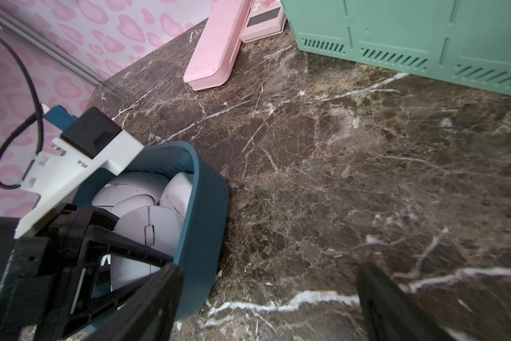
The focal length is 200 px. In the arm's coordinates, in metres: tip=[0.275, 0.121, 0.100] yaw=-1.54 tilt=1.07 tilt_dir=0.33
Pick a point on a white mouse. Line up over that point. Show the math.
White mouse: pixel (151, 224)
Going straight down, the gripper lands at: (321, 281)
Gap right in the image ≈ -0.132 m
Gap up in the image ≈ 0.041 m
Image right, in the arm's axes = (cos(yaw), sin(yaw)) = (cos(-1.54), sin(-1.54)) = (0.031, -1.000)
Image up, in the arm's axes = (-sin(yaw), cos(yaw)) = (1.000, 0.031)
Move = gap right * image right + gap up * image up = -0.132 * (0.031, -1.000) + 0.041 * (1.000, 0.031) = (0.037, 0.133) m
Goal = tip + move = (0.275, 0.121) + (0.037, 0.133) = (0.312, 0.254) m
Distance to move = sqrt(0.037^2 + 0.133^2) = 0.138 m
Already lined up (within 0.02 m)? 0.138 >= 0.02, so no
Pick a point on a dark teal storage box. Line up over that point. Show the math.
Dark teal storage box: pixel (168, 159)
Going straight down, the gripper lands at: (321, 281)
Gap right in the image ≈ -0.158 m
Gap up in the image ≈ 0.121 m
Image right, in the arm's axes = (cos(yaw), sin(yaw)) = (cos(-1.54), sin(-1.54)) = (0.031, -1.000)
Image up, in the arm's axes = (-sin(yaw), cos(yaw)) = (1.000, 0.031)
Move = gap right * image right + gap up * image up = -0.158 * (0.031, -1.000) + 0.121 * (1.000, 0.031) = (0.116, 0.162) m
Goal = tip + move = (0.275, 0.121) + (0.116, 0.162) = (0.391, 0.283) m
Distance to move = sqrt(0.116^2 + 0.162^2) = 0.199 m
Already lined up (within 0.02 m)? 0.199 >= 0.02, so no
